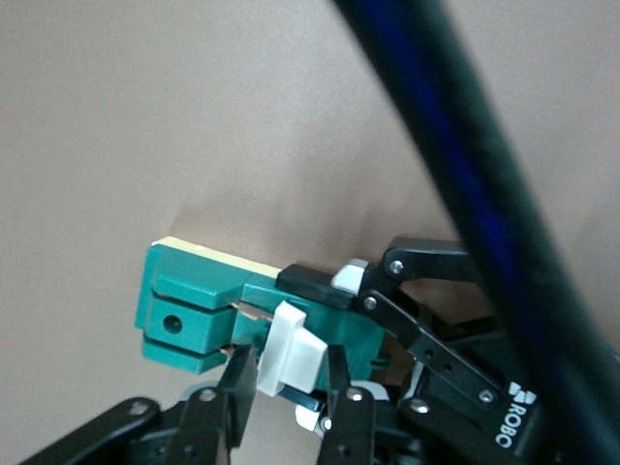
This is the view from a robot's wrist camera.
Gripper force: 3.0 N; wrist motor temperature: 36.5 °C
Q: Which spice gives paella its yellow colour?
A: Saffron.
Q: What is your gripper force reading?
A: The gripper force reads 3.0 N.
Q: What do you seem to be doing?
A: I seem to be handling a teal device with a white part, using black grippers.
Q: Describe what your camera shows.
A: Black robotic grippers are gathered around a teal, block-like device with a white piece on it, against a plain beige-grey surface. A thick dark cable or tube, out of focus, cuts diagonally across the right side of the view.
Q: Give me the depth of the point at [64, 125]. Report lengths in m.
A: 0.193m
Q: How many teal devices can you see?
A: There is one teal device.
